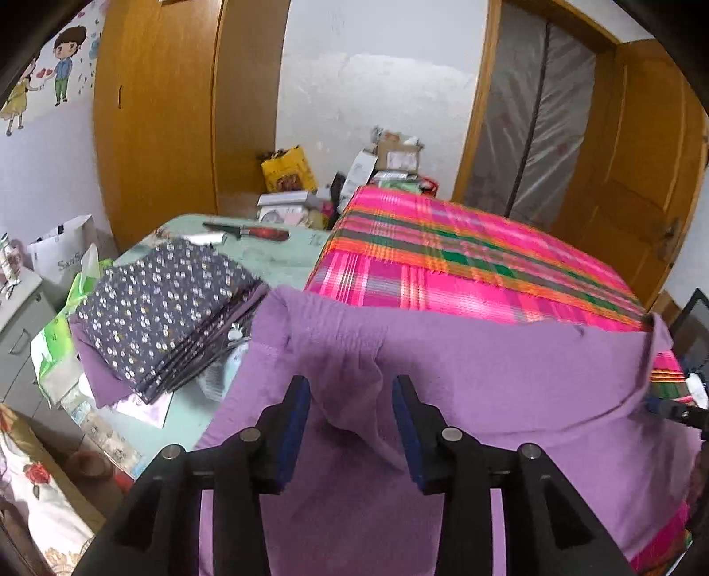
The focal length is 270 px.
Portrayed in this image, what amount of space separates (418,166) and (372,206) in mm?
947

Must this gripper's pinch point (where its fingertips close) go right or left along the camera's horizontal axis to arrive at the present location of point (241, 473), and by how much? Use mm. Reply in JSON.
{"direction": "left", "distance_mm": 29}

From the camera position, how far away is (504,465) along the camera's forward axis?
64 millimetres

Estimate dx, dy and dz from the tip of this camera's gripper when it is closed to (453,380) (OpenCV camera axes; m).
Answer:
(0.071, 0.014, 0.045)

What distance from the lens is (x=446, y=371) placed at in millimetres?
179

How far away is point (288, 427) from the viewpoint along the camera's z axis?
82mm

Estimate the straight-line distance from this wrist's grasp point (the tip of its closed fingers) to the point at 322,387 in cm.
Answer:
3.3

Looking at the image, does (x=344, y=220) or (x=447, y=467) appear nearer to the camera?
(x=447, y=467)

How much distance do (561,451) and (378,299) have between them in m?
0.215

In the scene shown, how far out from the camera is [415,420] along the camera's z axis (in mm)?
85

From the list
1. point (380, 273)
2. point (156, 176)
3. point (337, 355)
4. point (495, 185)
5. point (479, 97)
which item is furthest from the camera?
point (495, 185)

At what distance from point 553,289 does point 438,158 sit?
107.4 cm

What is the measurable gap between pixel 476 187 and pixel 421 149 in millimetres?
547

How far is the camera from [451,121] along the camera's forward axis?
99.5 cm

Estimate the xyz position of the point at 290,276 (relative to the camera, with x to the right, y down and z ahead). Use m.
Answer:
(-0.111, -0.062, 0.476)

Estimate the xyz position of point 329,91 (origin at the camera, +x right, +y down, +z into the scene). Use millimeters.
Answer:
(-109, -1055, 988)

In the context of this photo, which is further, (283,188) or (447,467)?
(283,188)

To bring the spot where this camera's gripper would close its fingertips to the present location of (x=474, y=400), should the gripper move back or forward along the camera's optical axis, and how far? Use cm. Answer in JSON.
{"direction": "forward", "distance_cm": 3.6}

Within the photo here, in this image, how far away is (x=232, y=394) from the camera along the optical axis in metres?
0.159

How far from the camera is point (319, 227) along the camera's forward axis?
126.9cm

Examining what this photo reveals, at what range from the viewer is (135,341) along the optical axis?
0.831 ft

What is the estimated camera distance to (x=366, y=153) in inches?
41.76

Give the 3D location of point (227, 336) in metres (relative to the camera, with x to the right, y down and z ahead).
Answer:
(-0.173, 0.036, 0.350)

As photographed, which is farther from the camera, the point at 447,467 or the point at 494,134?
the point at 494,134

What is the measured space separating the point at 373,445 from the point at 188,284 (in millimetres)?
323

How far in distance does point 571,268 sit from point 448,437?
556 mm

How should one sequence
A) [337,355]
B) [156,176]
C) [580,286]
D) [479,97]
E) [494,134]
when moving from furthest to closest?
[494,134] → [479,97] → [156,176] → [580,286] → [337,355]
